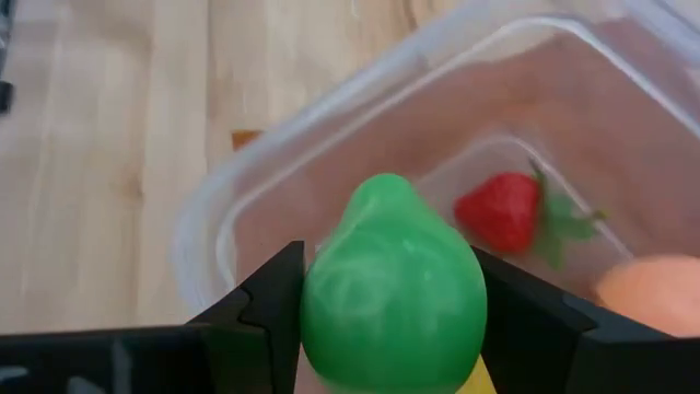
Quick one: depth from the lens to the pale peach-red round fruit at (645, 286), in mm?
By my estimate, the pale peach-red round fruit at (645, 286) is 112 millimeters from the camera.
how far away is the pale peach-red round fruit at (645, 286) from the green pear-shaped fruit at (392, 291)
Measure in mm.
The 3D distance between the green pear-shaped fruit at (392, 291) and the pale peach-red round fruit at (645, 286) comes to 92 millimeters.
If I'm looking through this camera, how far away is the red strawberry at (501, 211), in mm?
The camera depth at the red strawberry at (501, 211) is 140 millimeters.
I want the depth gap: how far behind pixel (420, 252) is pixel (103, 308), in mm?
The distance from the camera to pixel (103, 308) exceeds that to pixel (420, 252) by 123 millimeters.
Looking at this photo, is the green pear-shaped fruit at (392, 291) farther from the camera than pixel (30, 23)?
No.
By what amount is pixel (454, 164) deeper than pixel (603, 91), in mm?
The extra depth of pixel (454, 164) over pixel (603, 91) is 47 millimeters.
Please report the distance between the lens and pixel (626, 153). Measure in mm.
The z-distance from the camera to pixel (626, 153) is 132 millimeters.
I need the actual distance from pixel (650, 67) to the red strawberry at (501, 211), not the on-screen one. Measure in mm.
The 3D distance between pixel (650, 67) and the red strawberry at (501, 211) comes to 64 millimeters.
